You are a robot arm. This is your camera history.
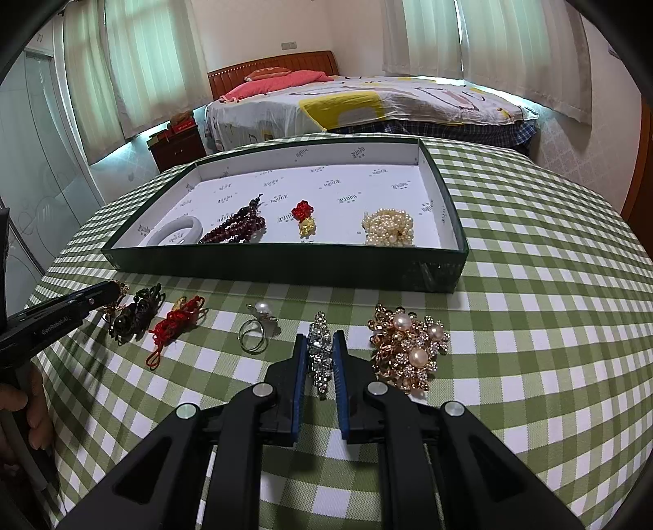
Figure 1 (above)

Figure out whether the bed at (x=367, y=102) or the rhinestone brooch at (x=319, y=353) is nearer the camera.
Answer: The rhinestone brooch.
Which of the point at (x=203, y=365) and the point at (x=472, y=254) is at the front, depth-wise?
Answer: The point at (x=203, y=365).
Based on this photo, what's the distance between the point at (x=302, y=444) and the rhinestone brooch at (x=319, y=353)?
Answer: 4.7 cm.
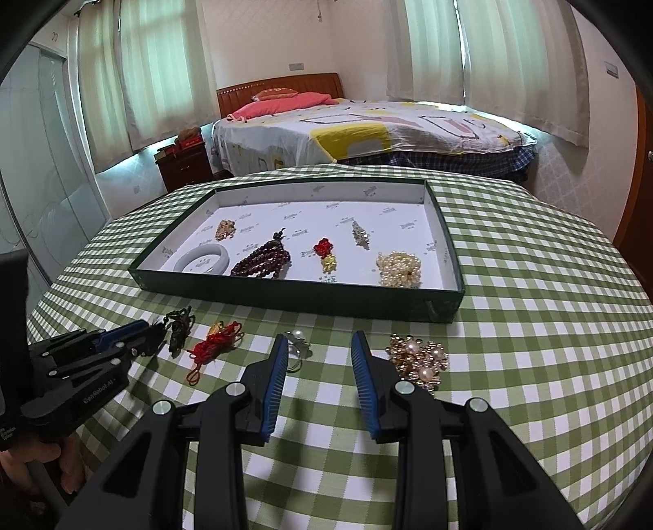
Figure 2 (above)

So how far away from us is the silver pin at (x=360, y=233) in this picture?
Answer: 25.9 cm.
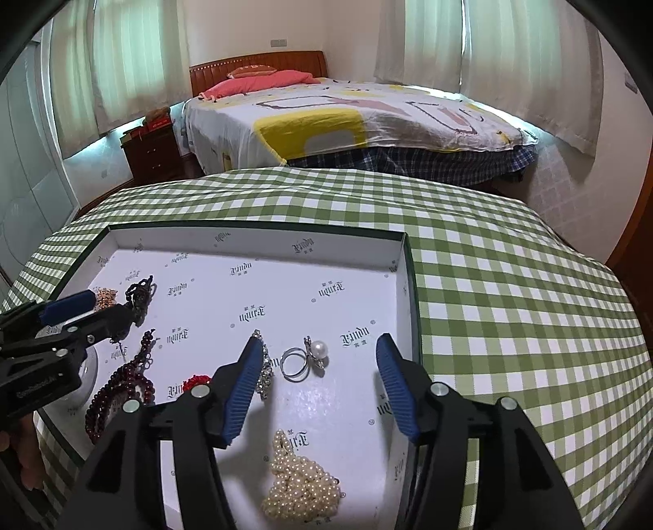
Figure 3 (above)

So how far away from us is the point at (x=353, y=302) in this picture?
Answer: 17.4 cm.
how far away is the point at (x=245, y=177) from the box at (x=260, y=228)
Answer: 21.4 cm.
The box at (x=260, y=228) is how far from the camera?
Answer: 19.2 cm.
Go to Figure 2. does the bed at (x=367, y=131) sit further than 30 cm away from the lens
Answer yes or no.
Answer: Yes.
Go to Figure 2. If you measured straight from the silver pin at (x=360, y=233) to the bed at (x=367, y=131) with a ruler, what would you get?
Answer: 44.1 cm.
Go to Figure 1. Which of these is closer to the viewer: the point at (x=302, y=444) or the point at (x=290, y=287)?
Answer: The point at (x=302, y=444).
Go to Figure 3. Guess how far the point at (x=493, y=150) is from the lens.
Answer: 67.5 cm.
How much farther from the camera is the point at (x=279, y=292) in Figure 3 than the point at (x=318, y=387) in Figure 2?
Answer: 3.3 cm.
